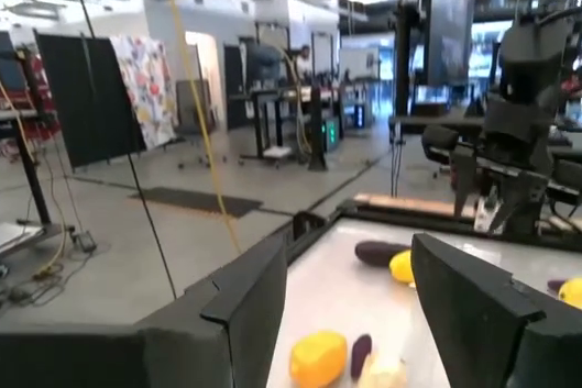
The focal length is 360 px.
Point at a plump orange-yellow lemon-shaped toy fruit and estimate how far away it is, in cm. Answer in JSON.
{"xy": [319, 351], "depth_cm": 36.9}
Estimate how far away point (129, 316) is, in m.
1.88
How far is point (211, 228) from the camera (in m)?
2.93
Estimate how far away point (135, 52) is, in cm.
504.4
